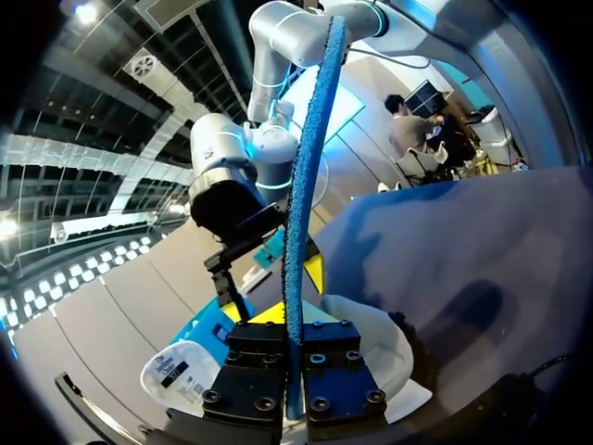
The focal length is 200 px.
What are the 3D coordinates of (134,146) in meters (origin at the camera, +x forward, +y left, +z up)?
(3.725, 4.431, 2.249)

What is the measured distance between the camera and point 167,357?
0.395 ft

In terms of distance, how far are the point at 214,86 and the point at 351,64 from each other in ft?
15.465

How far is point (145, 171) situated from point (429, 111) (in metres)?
6.914

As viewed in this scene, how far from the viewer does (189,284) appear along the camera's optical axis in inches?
86.90

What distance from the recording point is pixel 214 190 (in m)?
0.172

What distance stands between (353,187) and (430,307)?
2063 mm

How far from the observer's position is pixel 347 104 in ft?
4.772

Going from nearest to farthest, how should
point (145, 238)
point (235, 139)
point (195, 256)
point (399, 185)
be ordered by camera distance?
point (235, 139) → point (399, 185) → point (195, 256) → point (145, 238)

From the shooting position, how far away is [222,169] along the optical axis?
0.183 metres

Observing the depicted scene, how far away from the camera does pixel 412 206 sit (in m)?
0.392

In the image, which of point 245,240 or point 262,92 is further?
point 262,92

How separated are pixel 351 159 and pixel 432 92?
1.325m

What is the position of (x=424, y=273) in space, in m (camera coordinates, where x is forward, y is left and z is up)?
(0.217, -0.175, -0.062)

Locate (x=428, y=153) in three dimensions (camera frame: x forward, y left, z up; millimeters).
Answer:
(1454, -1274, 703)

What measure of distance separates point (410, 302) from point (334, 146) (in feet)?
6.860

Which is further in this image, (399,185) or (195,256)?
(195,256)

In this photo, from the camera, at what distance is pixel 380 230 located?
44.1 cm

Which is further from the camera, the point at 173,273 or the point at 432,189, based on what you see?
the point at 173,273

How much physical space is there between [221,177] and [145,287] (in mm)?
2455

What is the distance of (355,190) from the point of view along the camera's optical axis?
210.1cm

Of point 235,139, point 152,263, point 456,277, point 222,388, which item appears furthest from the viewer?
point 152,263

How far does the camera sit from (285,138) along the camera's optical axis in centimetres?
34.9
